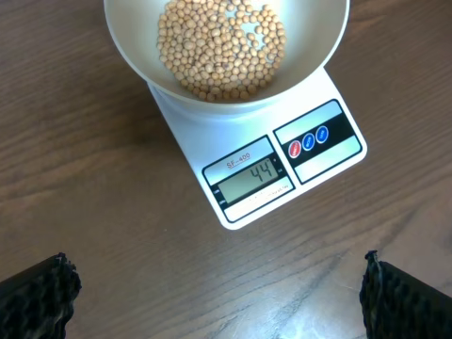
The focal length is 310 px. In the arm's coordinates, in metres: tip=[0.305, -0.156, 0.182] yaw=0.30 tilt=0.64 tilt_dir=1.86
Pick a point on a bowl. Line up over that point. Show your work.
Bowl: pixel (312, 18)
Where the gripper would land: (219, 244)
Error right in the image: about 0.071 m
Error up in the image: about 0.178 m
Image right, in the arm's axes = (cos(yaw), sin(yaw)) = (cos(0.30), sin(0.30)) = (0.955, 0.296)
Image up, in the arm's axes = (-sin(yaw), cos(yaw)) = (-0.296, 0.955)
Move = error right * image right + error up * image up = 0.071 * (0.955, 0.296) + 0.178 * (-0.296, 0.955) = (0.015, 0.191) m
Target = tip + move = (0.305, -0.156) + (0.015, 0.191) = (0.320, 0.035) m
Distance to move = sqrt(0.015^2 + 0.191^2) = 0.192 m
Lined up before the move (within 0.02 m)? 0.192 >= 0.02, so no
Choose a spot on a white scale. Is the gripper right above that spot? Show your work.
White scale: pixel (264, 154)
Where the gripper would land: (219, 244)
Error right in the image: about 0.039 m
Error up in the image: about 0.079 m
Image right, in the arm's axes = (cos(yaw), sin(yaw)) = (cos(0.30), sin(0.30)) = (0.955, 0.296)
Image up, in the arm's axes = (-sin(yaw), cos(yaw)) = (-0.296, 0.955)
Move = error right * image right + error up * image up = 0.039 * (0.955, 0.296) + 0.079 * (-0.296, 0.955) = (0.014, 0.087) m
Target = tip + move = (0.305, -0.156) + (0.014, 0.087) = (0.319, -0.069) m
Distance to move = sqrt(0.014^2 + 0.087^2) = 0.088 m
Lined up (within 0.02 m)? 0.088 >= 0.02, so no
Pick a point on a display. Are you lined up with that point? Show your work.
Display: pixel (260, 174)
Where the gripper would land: (219, 244)
Error right in the image: about 0.035 m
Error up in the image: about 0.062 m
Image right, in the arm's axes = (cos(yaw), sin(yaw)) = (cos(0.30), sin(0.30)) = (0.955, 0.296)
Image up, in the arm's axes = (-sin(yaw), cos(yaw)) = (-0.296, 0.955)
Move = error right * image right + error up * image up = 0.035 * (0.955, 0.296) + 0.062 * (-0.296, 0.955) = (0.015, 0.070) m
Target = tip + move = (0.305, -0.156) + (0.015, 0.070) = (0.320, -0.086) m
Distance to move = sqrt(0.015^2 + 0.070^2) = 0.072 m
Lined up (within 0.02 m)? 0.072 >= 0.02, so no
